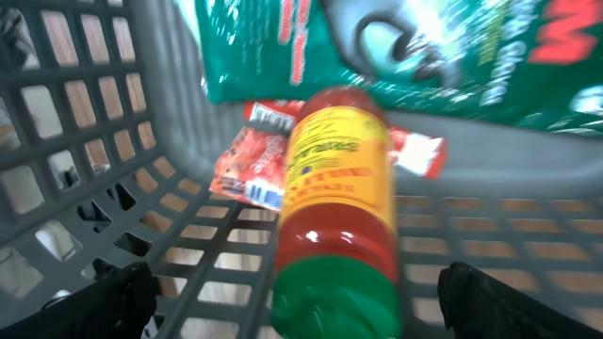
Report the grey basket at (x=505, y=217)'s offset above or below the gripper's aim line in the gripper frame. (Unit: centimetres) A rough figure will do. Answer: Move 5 centimetres down.
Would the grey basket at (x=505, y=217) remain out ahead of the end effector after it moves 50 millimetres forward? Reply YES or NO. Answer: YES
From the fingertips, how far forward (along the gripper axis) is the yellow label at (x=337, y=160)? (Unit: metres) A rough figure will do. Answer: 0.06 metres in the pointing direction.
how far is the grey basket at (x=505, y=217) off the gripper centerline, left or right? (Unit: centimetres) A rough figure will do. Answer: Maybe 14 centimetres right.
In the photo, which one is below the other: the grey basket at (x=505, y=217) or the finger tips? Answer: The finger tips appear below the grey basket at (x=505, y=217) in the photo.
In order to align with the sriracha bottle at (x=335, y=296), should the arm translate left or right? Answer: Hmm, right.
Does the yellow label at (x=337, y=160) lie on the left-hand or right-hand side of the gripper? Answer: It's right for the yellow label at (x=337, y=160).
